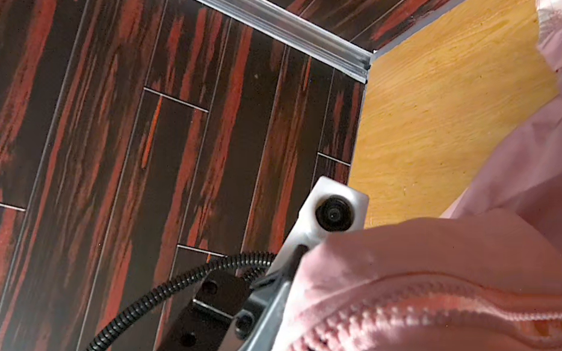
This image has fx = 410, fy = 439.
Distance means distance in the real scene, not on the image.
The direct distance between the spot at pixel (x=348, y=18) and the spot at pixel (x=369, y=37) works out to 6.9 centimeters.
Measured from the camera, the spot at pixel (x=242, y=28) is 79.1 centimeters away.
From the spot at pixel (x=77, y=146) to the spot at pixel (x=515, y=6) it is 64.2 centimeters.
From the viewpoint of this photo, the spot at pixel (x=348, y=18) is 75.3 centimeters away.
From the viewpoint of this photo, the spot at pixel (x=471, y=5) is 56.5 centimeters away.
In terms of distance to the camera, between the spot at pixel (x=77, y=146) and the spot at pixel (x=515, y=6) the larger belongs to the spot at pixel (x=77, y=146).
